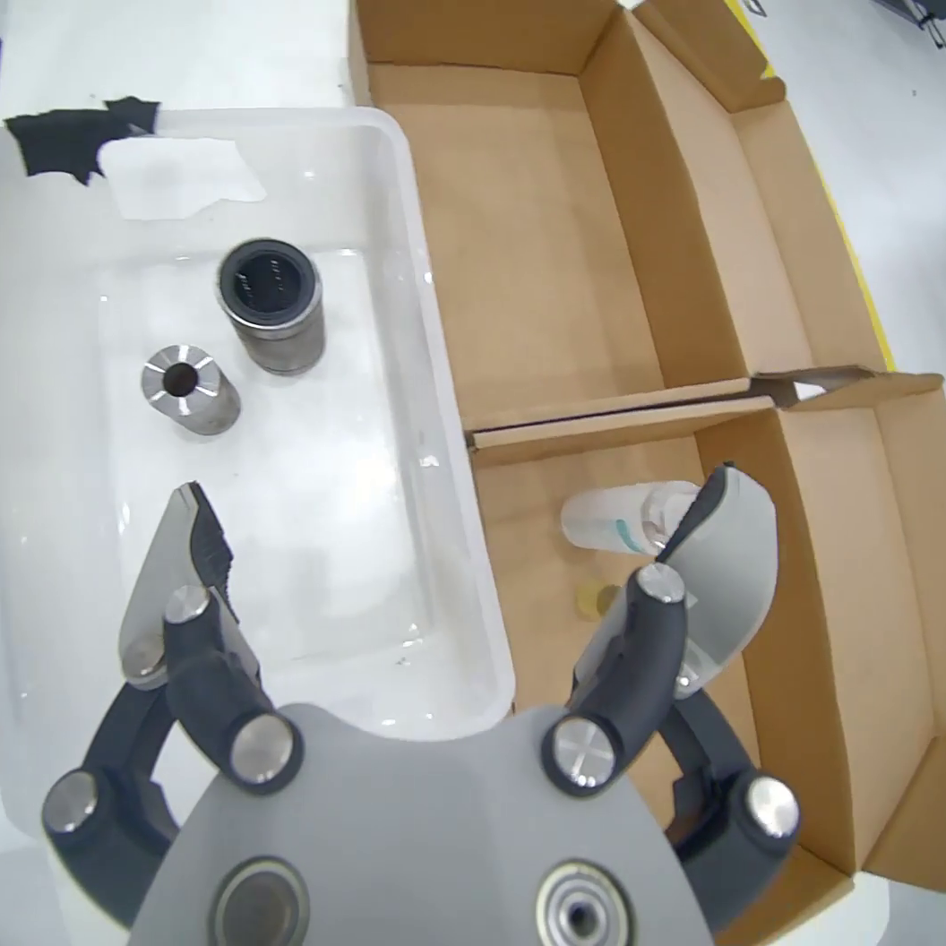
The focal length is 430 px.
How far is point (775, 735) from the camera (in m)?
0.29
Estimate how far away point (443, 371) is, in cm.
19.5
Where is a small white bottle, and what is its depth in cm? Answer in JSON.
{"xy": [613, 525], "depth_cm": 23.3}
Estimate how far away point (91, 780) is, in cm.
6.2
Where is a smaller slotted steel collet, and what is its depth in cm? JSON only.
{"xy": [185, 388], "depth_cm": 22.3}
